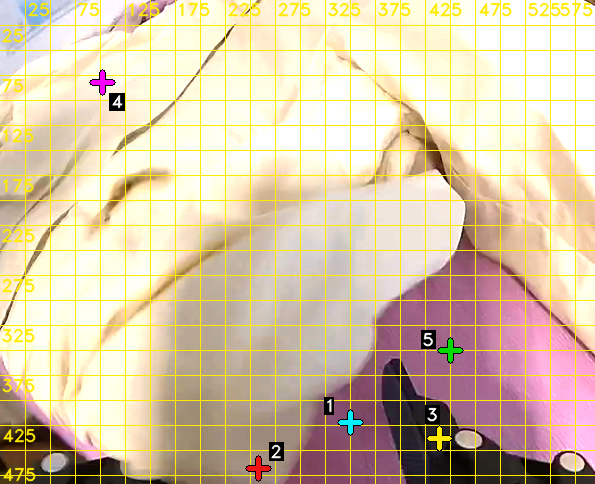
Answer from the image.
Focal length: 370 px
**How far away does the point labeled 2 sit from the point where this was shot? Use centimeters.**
Around 8cm

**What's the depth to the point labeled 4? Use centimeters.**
Around 32cm

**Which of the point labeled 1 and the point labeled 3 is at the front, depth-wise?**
The point labeled 3

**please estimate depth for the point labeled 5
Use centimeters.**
Around 14cm

